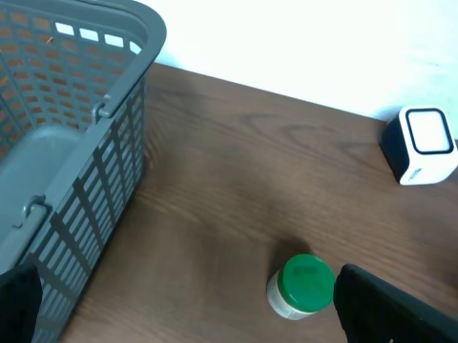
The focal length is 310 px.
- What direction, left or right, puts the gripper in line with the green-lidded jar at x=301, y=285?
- Right
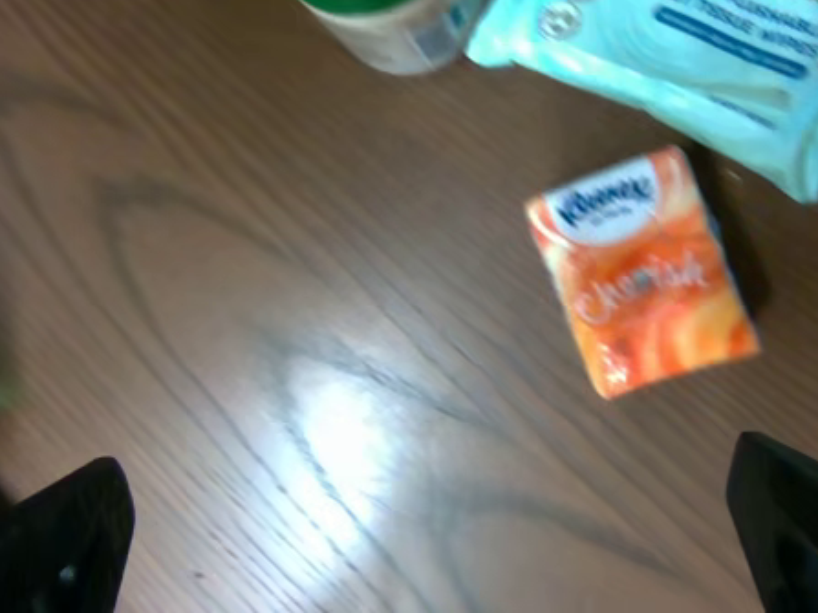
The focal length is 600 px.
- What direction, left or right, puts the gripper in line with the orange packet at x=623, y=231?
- Right
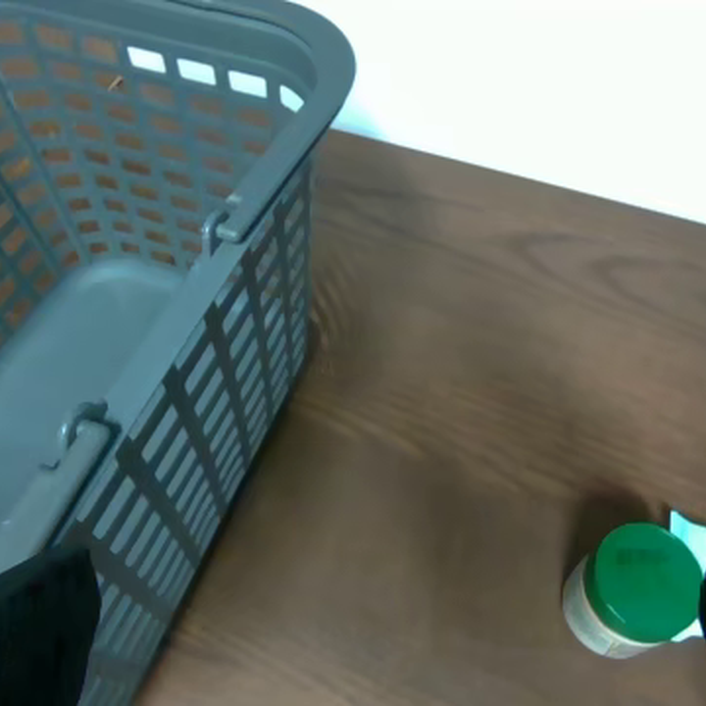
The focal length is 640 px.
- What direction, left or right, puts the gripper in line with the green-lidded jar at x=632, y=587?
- Right
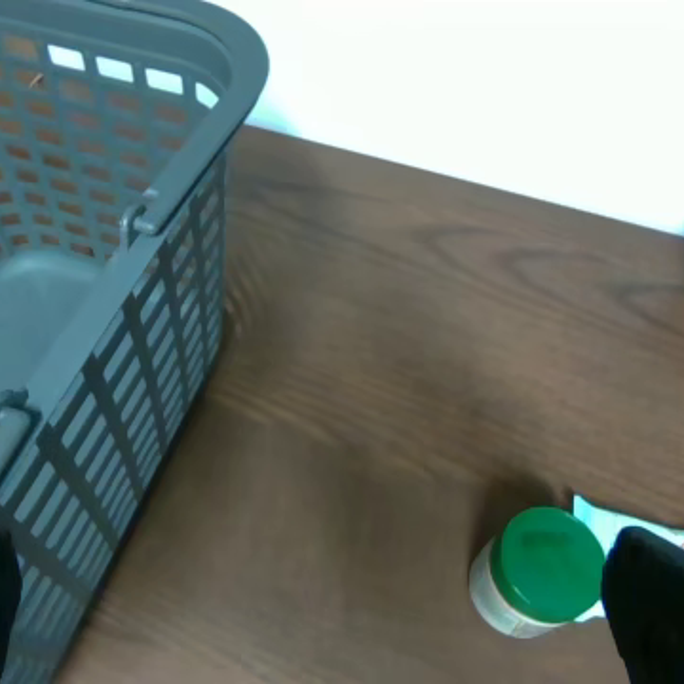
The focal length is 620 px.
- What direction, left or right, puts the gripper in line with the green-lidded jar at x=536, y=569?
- Right
